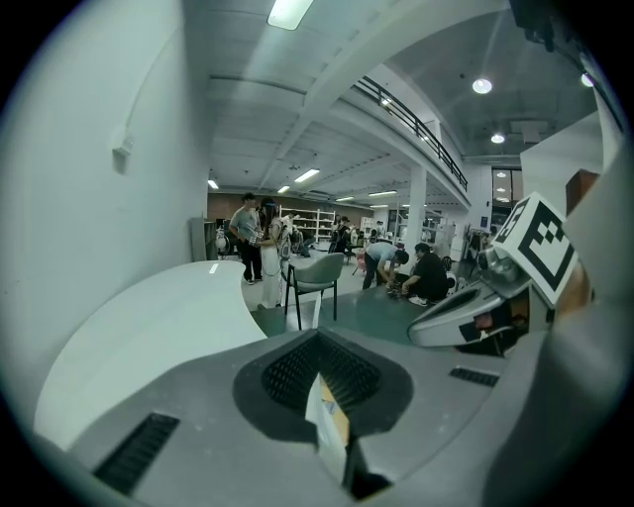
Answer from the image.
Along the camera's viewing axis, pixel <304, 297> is 2.12 meters out.
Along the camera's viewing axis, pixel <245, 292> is 2.43 meters out.
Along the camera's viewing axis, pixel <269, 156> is 3.02 meters out.
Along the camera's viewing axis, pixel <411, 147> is 2.10 meters out.
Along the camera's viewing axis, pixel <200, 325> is 0.31 meters out.
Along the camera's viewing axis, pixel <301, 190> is 4.47 meters out.
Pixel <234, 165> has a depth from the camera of 3.33 meters.
